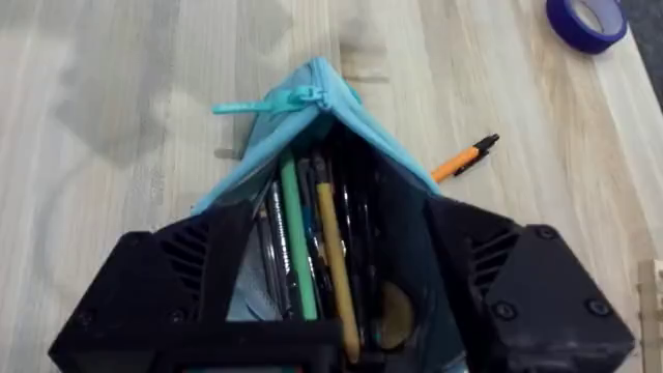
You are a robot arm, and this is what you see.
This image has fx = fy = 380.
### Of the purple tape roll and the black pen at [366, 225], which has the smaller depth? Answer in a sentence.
Of the purple tape roll and the black pen at [366, 225], the lower depth value goes to the black pen.

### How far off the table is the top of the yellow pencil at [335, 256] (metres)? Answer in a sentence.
The top of the yellow pencil at [335, 256] is 0.036 m above the table.

